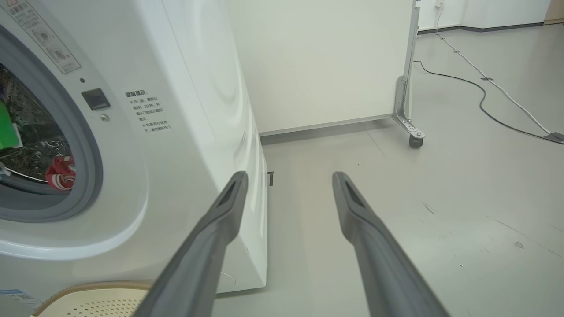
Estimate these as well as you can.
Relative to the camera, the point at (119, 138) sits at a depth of twenty-six centimetres.
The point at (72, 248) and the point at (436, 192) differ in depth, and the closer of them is the point at (72, 248).
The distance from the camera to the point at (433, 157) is seventy-five centimetres.
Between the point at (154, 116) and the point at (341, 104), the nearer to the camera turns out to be the point at (154, 116).
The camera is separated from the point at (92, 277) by forty-one centimetres.
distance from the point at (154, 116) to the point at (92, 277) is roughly thirty-nine centimetres
